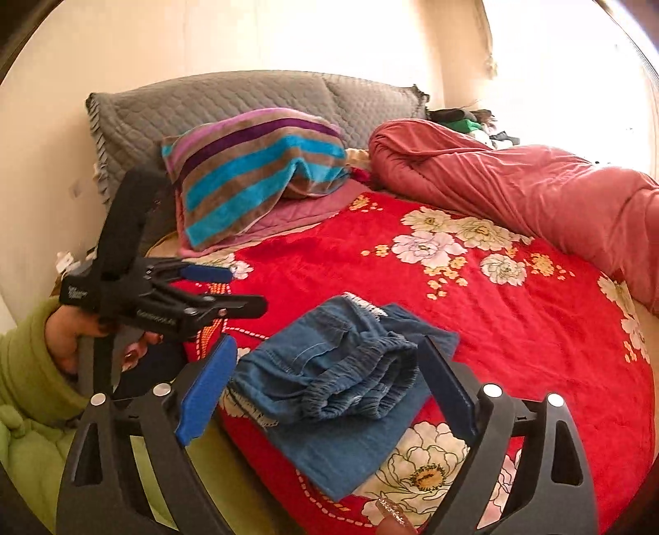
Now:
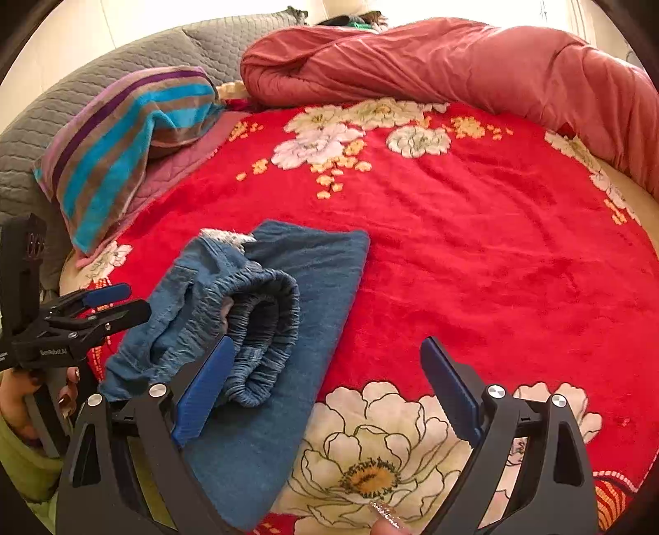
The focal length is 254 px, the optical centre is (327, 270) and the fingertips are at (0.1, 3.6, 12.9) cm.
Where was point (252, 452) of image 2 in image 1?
[362, 447]
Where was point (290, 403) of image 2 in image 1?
[398, 423]
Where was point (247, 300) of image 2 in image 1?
[391, 356]
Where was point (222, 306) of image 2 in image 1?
[380, 355]
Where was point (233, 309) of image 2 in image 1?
[382, 359]
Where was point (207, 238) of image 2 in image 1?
[352, 301]
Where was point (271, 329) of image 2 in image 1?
[393, 377]
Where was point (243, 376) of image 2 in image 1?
[378, 399]
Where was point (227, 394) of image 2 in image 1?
[365, 407]
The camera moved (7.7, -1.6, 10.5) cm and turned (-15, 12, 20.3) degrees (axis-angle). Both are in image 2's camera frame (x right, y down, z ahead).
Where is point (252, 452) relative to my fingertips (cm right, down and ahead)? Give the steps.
Same point in image 1: (362, 447)
Lens distortion: noticeable, but triangulation still works here
Corrected for the turn = (362, 447) rotated by (15, -12, -20.3) degrees = (348, 349)
Parallax in y = 349 − 452 = -103 px
Pixels from centre = 349 − 270 = 79 px
Depth = (focal length × move down − pixels from centre × move ahead) / parallax = (254 × (-1.6) − 79 × 10.5) / (-103) = (-406.4 − 829.5) / (-103) = -1235.9 / (-103) = 12.0 cm
Right of the camera ≈ -4.5 cm
Down from the camera ≈ 11.0 cm
From the fingertips = (right, down, depth) − fingertips = (-4.5, 11.0, 12.0) − (0.1, 3.6, 12.9) = (-4.6, 7.4, -0.9) cm
Between the fingers? no
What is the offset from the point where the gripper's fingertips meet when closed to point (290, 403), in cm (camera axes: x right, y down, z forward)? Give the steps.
Same point in image 1: (398, 423)
Lens distortion: too large to triangulate
Estimated depth ≈ 13.7 cm
Right of the camera ≈ -2.2 cm
Down from the camera ≈ 8.0 cm
From the fingertips = (right, down, depth) − fingertips = (-2.2, 8.0, 13.7) − (0.1, 3.6, 12.9) = (-2.3, 4.4, 0.8) cm
Between the fingers? no
